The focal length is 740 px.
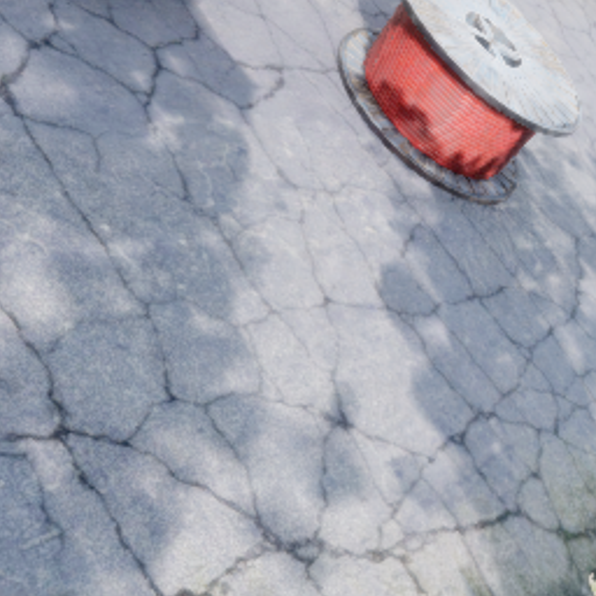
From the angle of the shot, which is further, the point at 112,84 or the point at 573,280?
the point at 573,280

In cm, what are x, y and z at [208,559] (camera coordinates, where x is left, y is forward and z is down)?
(41, 334, 122)

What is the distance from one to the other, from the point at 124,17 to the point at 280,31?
153 centimetres

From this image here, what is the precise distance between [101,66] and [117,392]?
242 centimetres

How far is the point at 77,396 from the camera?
356 cm

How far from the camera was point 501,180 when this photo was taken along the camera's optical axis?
23.6 ft

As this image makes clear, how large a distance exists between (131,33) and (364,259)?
2.17m

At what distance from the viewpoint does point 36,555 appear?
3.00 m

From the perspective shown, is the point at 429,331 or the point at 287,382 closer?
the point at 287,382

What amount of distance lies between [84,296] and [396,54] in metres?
3.79

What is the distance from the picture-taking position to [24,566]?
295cm

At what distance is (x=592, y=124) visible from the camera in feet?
31.9

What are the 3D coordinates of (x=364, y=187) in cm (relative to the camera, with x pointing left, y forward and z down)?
(-54, 596, -80)

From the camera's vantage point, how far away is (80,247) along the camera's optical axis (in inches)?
163

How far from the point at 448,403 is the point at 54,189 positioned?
8.83 ft

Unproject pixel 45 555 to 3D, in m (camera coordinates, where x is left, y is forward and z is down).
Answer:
(1.02, 3.02, 1.07)

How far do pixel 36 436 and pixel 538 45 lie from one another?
19.8 feet

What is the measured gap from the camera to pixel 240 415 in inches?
156

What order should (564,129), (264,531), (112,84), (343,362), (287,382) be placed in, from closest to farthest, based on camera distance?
(264,531) → (287,382) → (343,362) → (112,84) → (564,129)

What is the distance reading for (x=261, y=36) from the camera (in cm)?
649

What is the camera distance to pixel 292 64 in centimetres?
649

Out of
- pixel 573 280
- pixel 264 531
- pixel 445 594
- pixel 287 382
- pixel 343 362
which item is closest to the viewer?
pixel 264 531

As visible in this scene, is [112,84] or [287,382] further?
[112,84]
